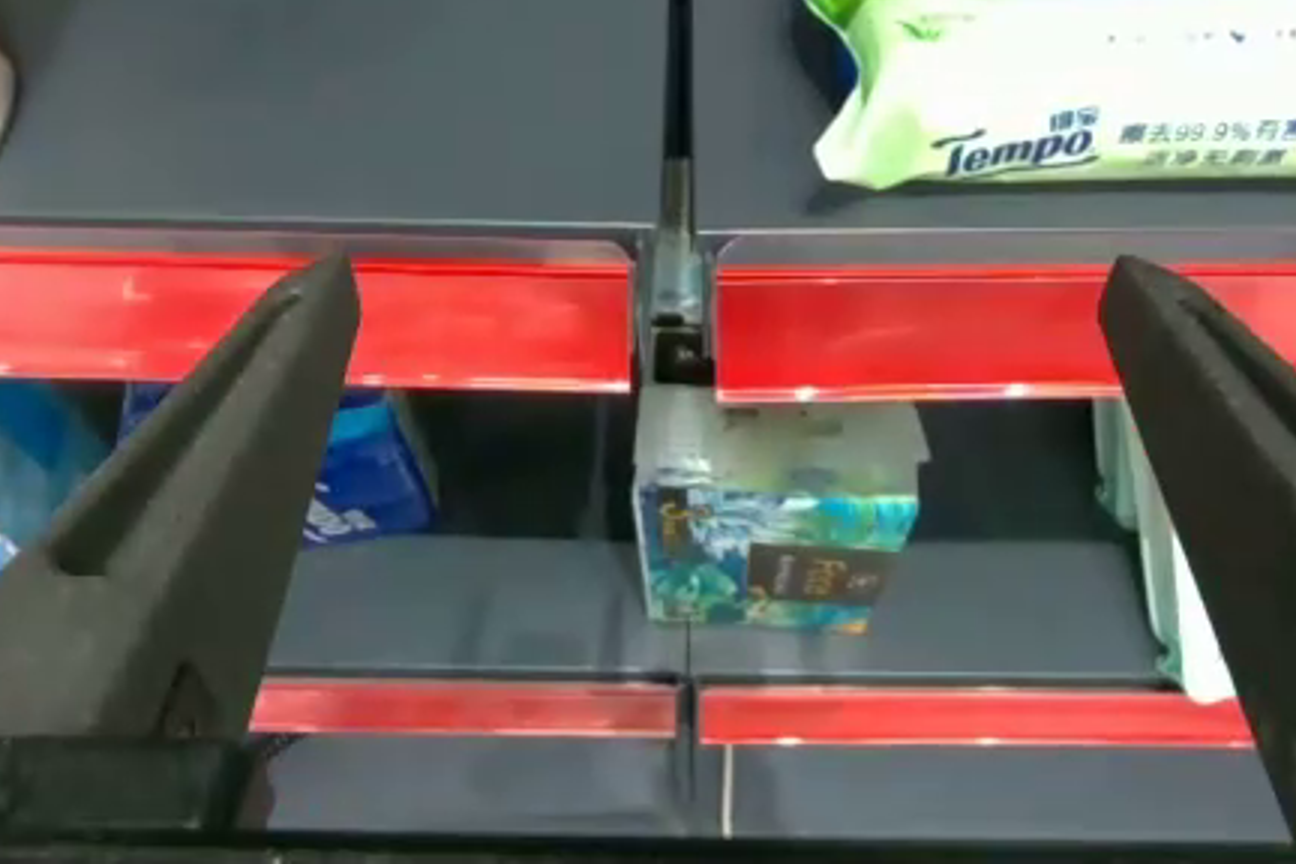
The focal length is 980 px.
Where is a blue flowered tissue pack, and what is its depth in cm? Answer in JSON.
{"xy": [775, 499], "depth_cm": 45.3}
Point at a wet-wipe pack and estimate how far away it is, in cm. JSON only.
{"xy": [1162, 7], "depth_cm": 24.0}
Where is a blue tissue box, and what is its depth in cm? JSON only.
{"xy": [373, 499], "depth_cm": 60.5}
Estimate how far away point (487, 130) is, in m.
0.29
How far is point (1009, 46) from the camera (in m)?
0.24
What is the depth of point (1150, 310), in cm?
11.5
